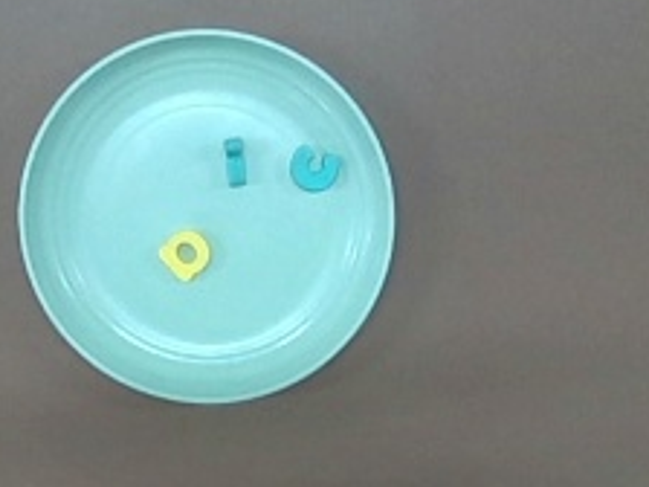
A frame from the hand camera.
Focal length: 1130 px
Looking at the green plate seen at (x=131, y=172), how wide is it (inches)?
7.8 in

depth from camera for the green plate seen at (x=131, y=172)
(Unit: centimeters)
60.6 cm

